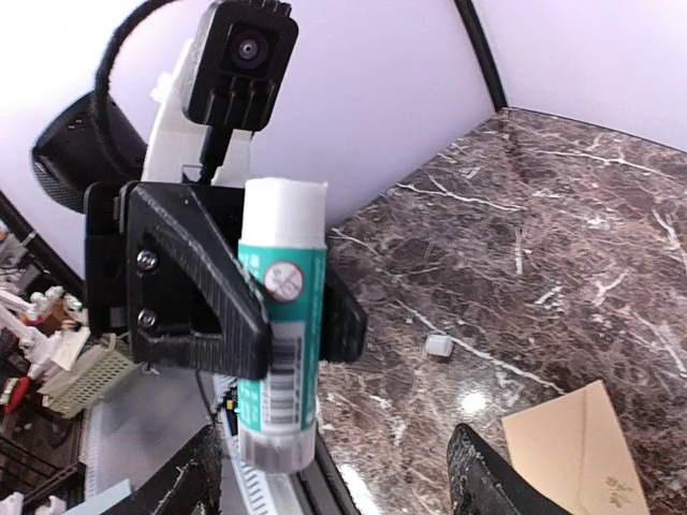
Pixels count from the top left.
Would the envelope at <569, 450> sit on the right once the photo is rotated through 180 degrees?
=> No.
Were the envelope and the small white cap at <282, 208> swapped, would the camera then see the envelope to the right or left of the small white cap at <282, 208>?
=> Left.
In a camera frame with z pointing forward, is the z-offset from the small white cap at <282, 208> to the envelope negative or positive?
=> Positive.
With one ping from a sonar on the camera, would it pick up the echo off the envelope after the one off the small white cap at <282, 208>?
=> Yes.
